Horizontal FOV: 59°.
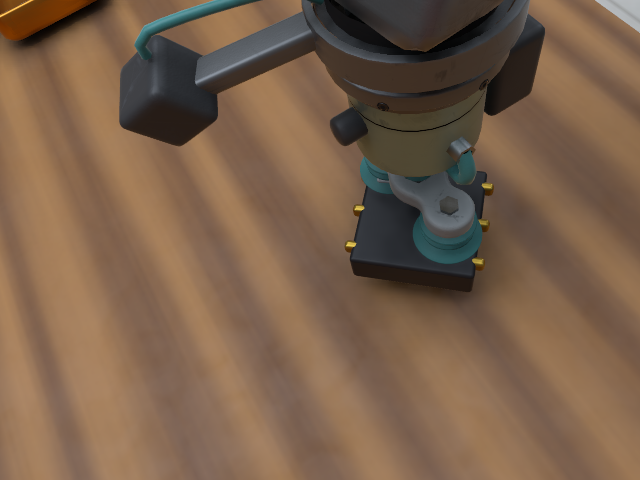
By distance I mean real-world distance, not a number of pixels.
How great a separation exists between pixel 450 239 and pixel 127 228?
0.658ft

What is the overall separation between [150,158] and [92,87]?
8.8 cm

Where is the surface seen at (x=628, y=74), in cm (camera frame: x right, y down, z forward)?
(18.5, -10.0, 33.9)

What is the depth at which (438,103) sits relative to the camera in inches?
6.89

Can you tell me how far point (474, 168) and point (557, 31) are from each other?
0.210 metres

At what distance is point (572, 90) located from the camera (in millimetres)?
340

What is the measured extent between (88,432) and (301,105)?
0.755ft

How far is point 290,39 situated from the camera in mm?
173

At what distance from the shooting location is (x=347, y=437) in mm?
271

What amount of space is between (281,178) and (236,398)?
0.133 metres

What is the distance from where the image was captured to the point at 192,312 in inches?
12.37

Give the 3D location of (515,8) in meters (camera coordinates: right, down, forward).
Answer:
(0.055, -0.065, 0.159)

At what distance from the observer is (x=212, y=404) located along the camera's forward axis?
28.9 cm

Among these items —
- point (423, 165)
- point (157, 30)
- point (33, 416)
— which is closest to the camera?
point (157, 30)

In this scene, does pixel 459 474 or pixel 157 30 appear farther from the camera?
pixel 459 474

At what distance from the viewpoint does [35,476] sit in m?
0.287

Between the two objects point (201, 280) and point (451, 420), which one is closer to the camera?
point (451, 420)

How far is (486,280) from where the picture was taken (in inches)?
11.61

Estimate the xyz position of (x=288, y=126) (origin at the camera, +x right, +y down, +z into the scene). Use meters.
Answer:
(-0.020, -0.073, 0.363)

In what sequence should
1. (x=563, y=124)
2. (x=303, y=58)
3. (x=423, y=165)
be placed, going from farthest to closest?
(x=303, y=58) > (x=563, y=124) > (x=423, y=165)

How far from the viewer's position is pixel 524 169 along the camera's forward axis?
32.1 cm

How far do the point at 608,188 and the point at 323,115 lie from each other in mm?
173
